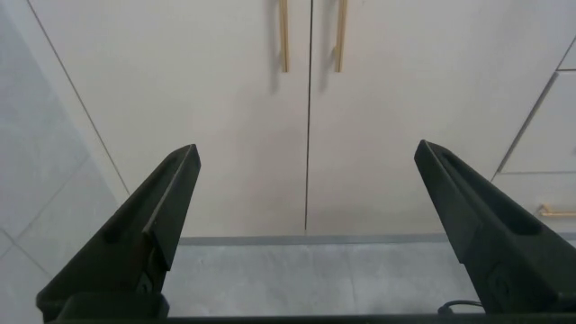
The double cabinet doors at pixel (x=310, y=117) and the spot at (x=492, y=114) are 34 cm apart.
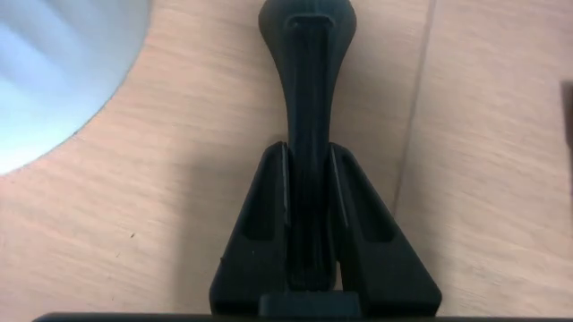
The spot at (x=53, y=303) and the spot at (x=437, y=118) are 21 cm apart.
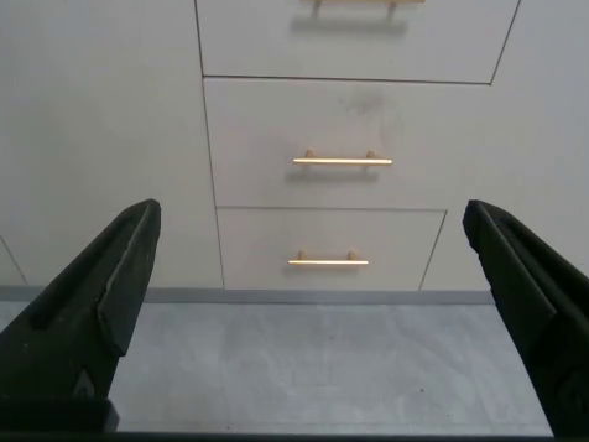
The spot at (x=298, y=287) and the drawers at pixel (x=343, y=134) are 39 cm apart.
